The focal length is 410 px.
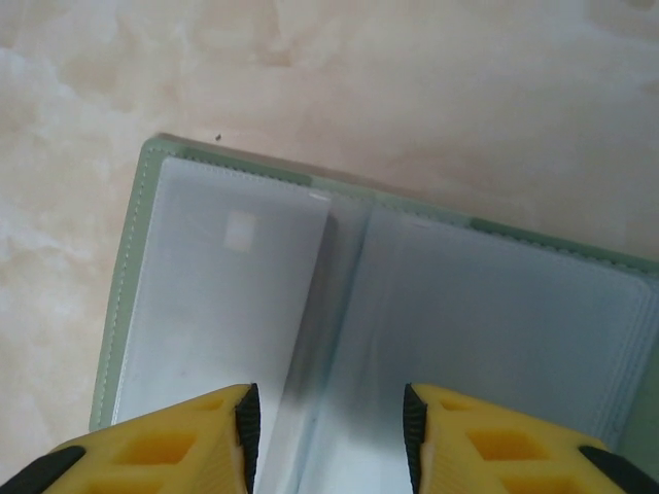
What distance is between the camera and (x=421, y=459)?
3.11 inches

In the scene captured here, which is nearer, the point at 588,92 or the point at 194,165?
the point at 588,92

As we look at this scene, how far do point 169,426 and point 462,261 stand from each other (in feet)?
0.235

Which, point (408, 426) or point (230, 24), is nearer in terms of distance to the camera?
point (408, 426)

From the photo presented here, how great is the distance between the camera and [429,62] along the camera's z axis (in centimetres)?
10.3

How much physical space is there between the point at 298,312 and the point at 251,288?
0.050 feet

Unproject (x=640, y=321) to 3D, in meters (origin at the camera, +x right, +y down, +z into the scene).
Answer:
(0.068, 0.015, 0.087)

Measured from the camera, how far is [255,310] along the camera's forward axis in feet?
0.374

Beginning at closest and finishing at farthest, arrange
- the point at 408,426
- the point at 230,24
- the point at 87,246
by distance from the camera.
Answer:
the point at 408,426 < the point at 230,24 < the point at 87,246

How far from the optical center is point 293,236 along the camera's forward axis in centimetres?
11.0

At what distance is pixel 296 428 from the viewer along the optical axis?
11.2 cm

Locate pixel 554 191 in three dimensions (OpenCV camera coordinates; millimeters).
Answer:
(54, -14, 97)

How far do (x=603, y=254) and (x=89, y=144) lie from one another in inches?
6.20

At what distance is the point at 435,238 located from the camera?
101mm

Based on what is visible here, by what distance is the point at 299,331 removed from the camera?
0.362ft

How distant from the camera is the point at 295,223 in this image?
11.0 cm

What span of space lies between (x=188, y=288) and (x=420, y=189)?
7.3cm
